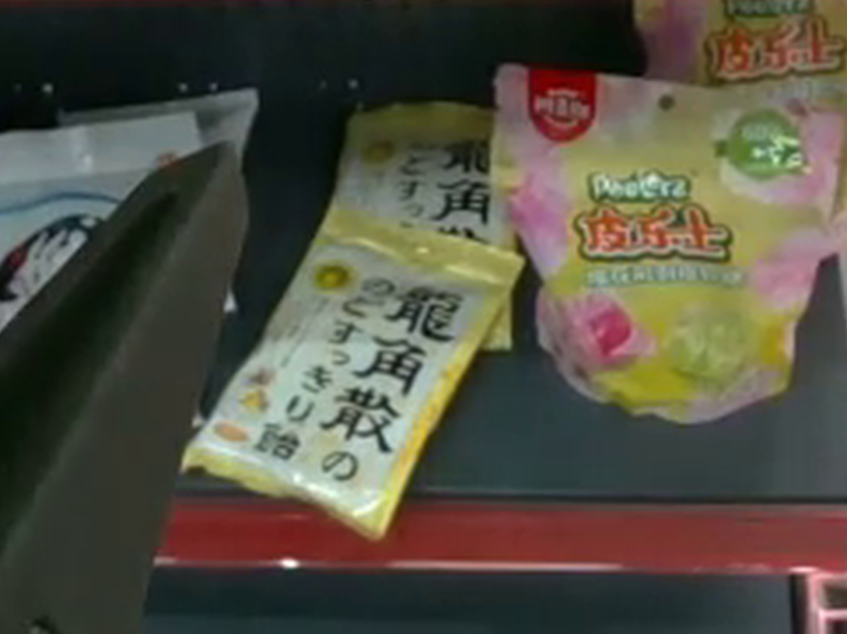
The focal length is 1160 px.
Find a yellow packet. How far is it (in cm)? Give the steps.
Pixel: (334, 401)
Edge pixels: (284, 496), (420, 232)
Size in the image = sqrt((420 - 284)**2 + (496 - 232)**2) = 297 px
True size ~ 18.2 cm
Distance = focal length * true size / size in the image = 1160 * 18.2 / 297 = 71.1 cm
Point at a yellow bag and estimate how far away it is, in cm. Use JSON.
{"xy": [831, 47], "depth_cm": 65.0}
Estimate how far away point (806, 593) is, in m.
0.980
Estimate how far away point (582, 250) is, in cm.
59.7
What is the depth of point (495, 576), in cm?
101.5
